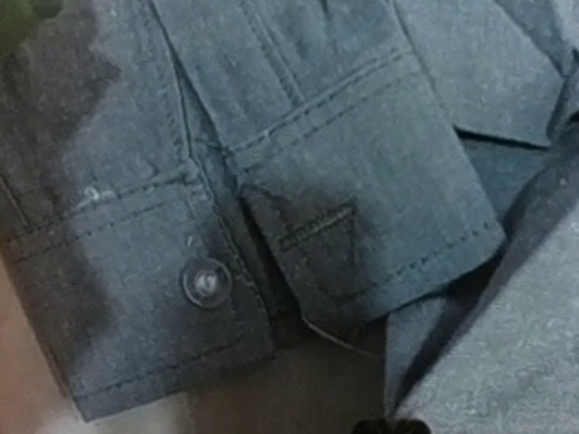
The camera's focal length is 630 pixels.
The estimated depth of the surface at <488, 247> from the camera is 5.4 inches.
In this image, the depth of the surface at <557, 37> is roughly 5.5 inches.
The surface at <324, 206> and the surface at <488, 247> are 1.5 inches apart.
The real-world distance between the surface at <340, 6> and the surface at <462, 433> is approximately 4.3 inches.
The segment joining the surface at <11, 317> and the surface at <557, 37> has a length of 6.3 inches.
